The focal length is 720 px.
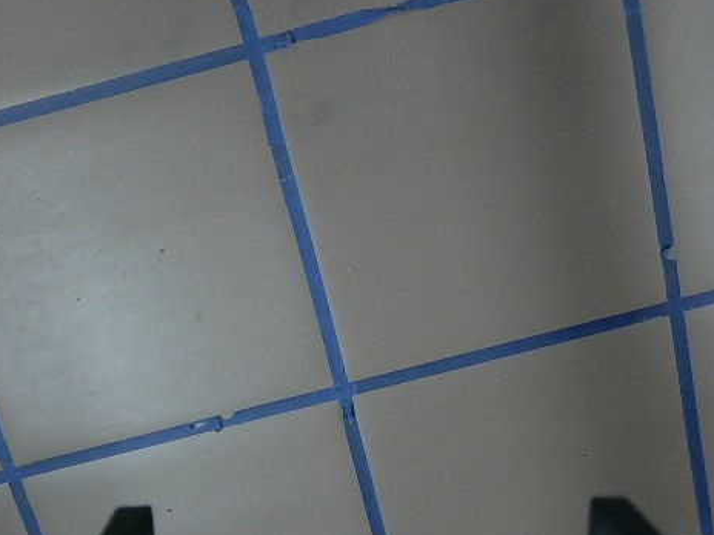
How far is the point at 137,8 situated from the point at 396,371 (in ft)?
0.96

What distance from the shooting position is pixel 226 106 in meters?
0.45

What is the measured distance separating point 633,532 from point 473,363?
37.9cm

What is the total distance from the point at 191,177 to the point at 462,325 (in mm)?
209

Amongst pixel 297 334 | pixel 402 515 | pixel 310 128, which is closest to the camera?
pixel 310 128

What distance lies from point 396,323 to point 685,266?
0.20 metres

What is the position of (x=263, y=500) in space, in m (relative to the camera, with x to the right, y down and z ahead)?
(-0.068, 0.171, 0.522)

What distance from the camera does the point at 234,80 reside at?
1.474 ft

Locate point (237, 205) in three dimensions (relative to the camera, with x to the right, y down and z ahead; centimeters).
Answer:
(-7.9, -4.1, 46.8)

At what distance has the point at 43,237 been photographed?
46.3cm

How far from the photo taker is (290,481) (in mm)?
520

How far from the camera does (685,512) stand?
0.55 meters

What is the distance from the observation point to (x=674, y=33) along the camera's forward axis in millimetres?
464

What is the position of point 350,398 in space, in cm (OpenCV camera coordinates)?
(-0.5, 9.3, 50.8)

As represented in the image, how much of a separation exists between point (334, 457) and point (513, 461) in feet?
0.43

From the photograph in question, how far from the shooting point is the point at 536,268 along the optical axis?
1.624 feet

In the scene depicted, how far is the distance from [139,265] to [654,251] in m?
0.35

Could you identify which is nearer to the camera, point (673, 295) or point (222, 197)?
point (222, 197)

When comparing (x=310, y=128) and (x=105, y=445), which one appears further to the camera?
(x=105, y=445)

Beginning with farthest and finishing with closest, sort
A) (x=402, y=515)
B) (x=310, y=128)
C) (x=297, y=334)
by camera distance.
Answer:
(x=402, y=515) > (x=297, y=334) > (x=310, y=128)

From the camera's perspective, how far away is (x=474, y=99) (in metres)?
0.46

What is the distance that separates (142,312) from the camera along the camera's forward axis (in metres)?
0.48

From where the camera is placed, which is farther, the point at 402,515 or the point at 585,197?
the point at 402,515
